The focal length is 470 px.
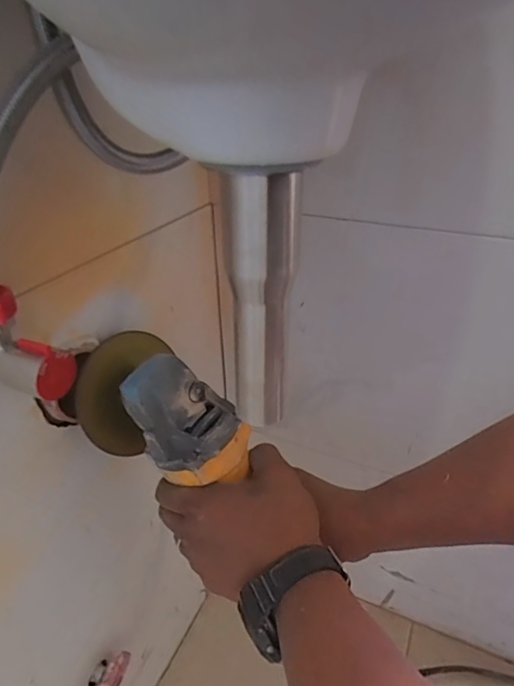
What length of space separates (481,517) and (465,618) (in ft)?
1.32

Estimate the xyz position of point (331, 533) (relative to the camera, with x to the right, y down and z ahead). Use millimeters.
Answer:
(58, 148, 368)

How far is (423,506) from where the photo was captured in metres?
0.34

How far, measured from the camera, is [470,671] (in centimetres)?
60.7

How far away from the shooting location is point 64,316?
346 mm

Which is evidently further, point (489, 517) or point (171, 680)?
point (171, 680)

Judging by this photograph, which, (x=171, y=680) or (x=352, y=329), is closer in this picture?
(x=352, y=329)

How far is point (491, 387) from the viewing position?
0.47 meters

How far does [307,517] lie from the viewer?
0.33 m

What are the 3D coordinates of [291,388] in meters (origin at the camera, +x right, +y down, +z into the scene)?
(0.041, 0.053, 0.558)

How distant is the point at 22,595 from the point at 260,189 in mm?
349

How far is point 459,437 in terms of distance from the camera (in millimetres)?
508

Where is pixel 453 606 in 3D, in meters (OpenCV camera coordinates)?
(0.261, 0.348, 0.623)

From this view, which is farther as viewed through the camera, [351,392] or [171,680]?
[171,680]

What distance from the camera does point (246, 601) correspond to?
299mm

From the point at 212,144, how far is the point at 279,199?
0.04 m

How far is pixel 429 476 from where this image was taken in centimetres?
34.9

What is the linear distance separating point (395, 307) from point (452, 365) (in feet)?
0.28

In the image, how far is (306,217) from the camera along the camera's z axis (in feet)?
1.50

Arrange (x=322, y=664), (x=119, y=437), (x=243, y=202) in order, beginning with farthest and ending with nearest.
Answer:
(x=119, y=437) → (x=322, y=664) → (x=243, y=202)

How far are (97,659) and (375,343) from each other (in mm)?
430

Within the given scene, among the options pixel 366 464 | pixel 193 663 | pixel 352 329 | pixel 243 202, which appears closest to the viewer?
pixel 243 202

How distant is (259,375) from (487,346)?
295 millimetres
